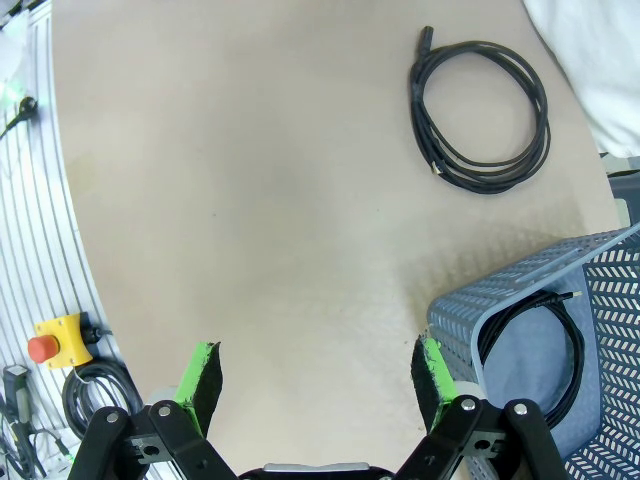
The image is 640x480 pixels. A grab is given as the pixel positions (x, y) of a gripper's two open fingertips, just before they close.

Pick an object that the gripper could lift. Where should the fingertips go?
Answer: [[454, 35], [464, 70]]

